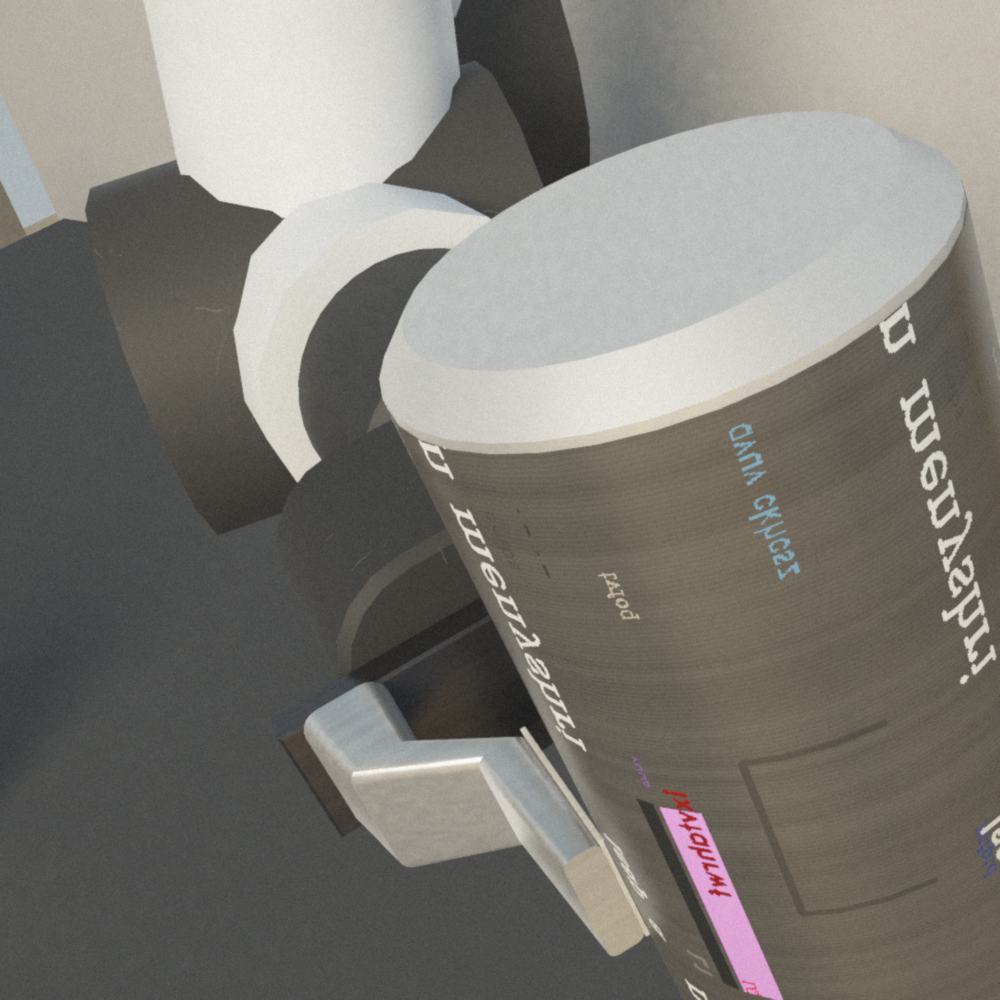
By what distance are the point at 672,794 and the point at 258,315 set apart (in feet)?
0.599

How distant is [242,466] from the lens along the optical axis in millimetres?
304

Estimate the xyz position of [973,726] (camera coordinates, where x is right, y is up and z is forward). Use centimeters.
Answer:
(4.1, -2.0, 11.2)

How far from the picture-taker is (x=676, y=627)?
10.3 cm

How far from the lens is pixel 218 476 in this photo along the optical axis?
0.997 feet

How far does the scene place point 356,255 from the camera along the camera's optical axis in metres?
0.261

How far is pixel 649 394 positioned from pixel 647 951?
278 mm

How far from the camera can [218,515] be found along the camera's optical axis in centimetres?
31.7

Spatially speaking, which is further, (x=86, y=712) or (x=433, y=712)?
(x=86, y=712)

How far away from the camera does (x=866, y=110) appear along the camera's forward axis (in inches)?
20.10

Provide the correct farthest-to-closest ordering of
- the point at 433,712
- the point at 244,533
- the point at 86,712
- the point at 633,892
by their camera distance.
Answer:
the point at 244,533, the point at 86,712, the point at 433,712, the point at 633,892

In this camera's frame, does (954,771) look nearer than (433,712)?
Yes

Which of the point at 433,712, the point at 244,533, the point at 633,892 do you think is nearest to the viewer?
the point at 633,892

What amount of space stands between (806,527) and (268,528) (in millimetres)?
502

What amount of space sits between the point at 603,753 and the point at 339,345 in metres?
0.142

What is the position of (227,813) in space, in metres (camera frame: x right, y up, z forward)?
(-0.091, -0.104, 0.427)

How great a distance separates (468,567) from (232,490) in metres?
0.199

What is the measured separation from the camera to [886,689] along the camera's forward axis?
10.6 centimetres

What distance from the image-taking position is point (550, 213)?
12.4 cm

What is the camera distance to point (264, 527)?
584mm

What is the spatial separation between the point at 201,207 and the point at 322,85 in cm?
4.1

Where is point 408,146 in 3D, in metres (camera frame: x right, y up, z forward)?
(-0.021, 0.081, 0.294)
